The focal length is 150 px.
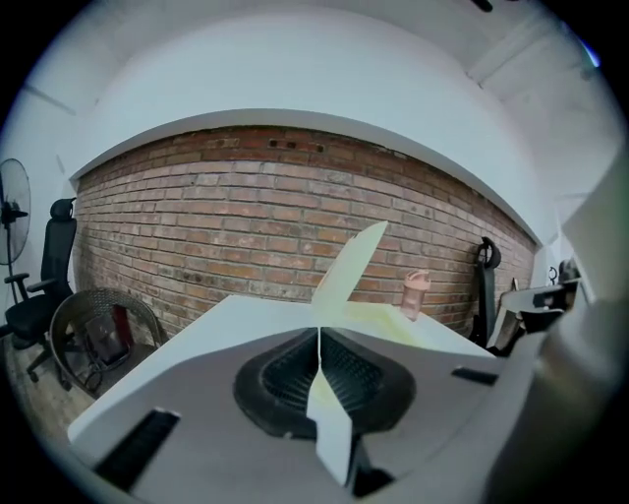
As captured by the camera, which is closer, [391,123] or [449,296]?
[391,123]

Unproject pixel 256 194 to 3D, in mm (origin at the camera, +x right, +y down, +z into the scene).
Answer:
(-229, -221, 516)

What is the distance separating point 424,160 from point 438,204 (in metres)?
0.223

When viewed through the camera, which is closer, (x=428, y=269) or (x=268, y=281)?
(x=268, y=281)

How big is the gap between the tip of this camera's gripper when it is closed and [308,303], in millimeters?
472

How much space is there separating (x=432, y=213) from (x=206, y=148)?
42.40 inches

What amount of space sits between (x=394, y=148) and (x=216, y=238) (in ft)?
2.647

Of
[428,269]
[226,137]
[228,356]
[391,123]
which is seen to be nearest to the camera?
[228,356]

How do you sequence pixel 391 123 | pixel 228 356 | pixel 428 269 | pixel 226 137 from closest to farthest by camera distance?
pixel 228 356
pixel 391 123
pixel 226 137
pixel 428 269

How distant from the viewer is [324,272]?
0.557 m

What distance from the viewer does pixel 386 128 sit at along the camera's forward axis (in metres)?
0.401

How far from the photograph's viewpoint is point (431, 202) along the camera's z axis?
579mm

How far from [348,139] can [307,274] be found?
1.932ft

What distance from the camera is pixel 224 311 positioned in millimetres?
400

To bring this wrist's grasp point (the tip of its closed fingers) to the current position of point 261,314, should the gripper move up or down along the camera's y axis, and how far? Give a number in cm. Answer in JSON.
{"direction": "down", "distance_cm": 14.4}

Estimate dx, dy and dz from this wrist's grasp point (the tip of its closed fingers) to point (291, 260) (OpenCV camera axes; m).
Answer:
(-0.101, -0.024, 0.433)

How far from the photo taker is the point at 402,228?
57.5 centimetres

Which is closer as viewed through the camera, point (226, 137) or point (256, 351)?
point (256, 351)

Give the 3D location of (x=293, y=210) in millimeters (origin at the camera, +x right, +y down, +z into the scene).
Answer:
(-85, -158, 533)

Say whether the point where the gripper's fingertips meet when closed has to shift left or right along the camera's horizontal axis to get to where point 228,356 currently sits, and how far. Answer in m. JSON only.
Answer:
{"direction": "left", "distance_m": 0.052}

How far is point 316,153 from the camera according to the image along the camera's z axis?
0.524 metres

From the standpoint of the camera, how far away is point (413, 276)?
46.0 centimetres

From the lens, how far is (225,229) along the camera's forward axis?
512mm

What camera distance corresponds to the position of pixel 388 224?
0.568 m

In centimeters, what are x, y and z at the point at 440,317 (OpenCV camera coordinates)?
(68.8, 36.0, 63.0)

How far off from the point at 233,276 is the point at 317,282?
0.330 metres

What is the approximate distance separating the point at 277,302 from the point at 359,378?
51.2cm
